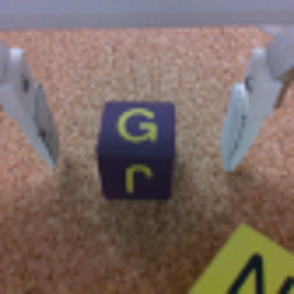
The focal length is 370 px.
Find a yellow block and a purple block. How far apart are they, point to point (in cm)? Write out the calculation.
Yellow block: pixel (260, 264), depth ≈ 11.5 cm
Purple block: pixel (148, 152), depth ≈ 14.5 cm
Gap in the image plane ≈ 4.9 cm
Depth gap = 14.5 - 11.5 = 3.0 cm
Distance = sqrt(gap in the image plane^2 + depth gap^2) = sqrt(4.9^2 + 3.0^2) = 5.7 cm
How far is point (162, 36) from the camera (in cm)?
26.7
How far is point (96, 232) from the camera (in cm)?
16.4
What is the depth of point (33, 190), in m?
0.18
